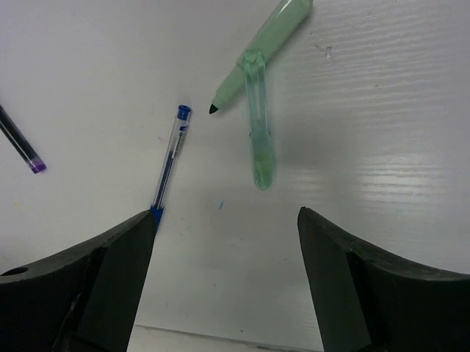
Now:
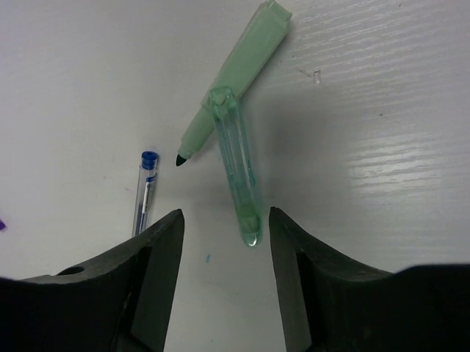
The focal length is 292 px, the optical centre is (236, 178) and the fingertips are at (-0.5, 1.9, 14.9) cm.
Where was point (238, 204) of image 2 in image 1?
[254, 153]
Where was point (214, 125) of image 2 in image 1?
[245, 80]
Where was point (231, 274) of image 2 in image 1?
[240, 220]
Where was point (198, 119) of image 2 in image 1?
[233, 74]
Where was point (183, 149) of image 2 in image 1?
[217, 99]
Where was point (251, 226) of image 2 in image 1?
[264, 170]
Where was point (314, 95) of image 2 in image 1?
[325, 66]
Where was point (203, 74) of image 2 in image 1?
[238, 42]
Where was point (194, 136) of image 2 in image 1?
[227, 89]
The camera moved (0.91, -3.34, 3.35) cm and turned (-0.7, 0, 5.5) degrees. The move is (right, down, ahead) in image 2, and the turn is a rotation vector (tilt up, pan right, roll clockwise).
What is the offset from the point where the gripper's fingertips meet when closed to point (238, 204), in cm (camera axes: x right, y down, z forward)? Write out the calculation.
In image 1: (254, 153)
Lens distortion: small
Corrected for the turn = (254, 153) rotated by (0.7, 0, -5.5) degrees = (251, 148)
Disparity in y = 148 - 204 = -56 px
Pixels from centre = 148 - 178 = -30 px
Depth = (focal length × move down - pixels from centre × move ahead) / disparity = (292 × (-3.34) - (-30) × 3.35) / (-56) = (-975.28 - (-100.5)) / (-56) = -874.78 / (-56) = 15.6 cm
Right of the camera = (x - centre x) × depth / focal length = (238 - 236) × 15.6 / 292 = 0.1 cm
Down from the camera = (y - centre y) × depth / focal length = (204 - 178) × 15.6 / 292 = 1.4 cm
From the fingertips = (right, down, depth) - fingertips = (0.1, 1.4, 15.6) - (-0.5, 1.9, 14.9) = (0.6, -0.5, 0.7) cm
Would closing now pinch that exact spot? maybe
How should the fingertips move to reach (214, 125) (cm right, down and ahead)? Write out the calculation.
In image 1: (245, 80)
Lens distortion: small
Corrected for the turn = (245, 80) rotated by (0.7, 0, -5.5) degrees = (235, 76)
Disparity in y = 76 - 125 = -49 px
Pixels from centre = 76 - 178 = -102 px
Depth = (focal length × move down - pixels from centre × move ahead) / disparity = (292 × (-3.34) - (-102) × 3.35) / (-49) = (-975.28 - (-341.7)) / (-49) = -633.58 / (-49) = 12.9 cm
Right of the camera = (x - centre x) × depth / focal length = (214 - 236) × 12.9 / 292 = -1.0 cm
Down from the camera = (y - centre y) × depth / focal length = (125 - 178) × 12.9 / 292 = -2.3 cm
From the fingertips = (right, down, depth) - fingertips = (-1.0, -2.3, 12.9) - (-0.5, 1.9, 14.9) = (-0.5, -4.2, -2.0) cm
Would closing now pinch that exact spot? no
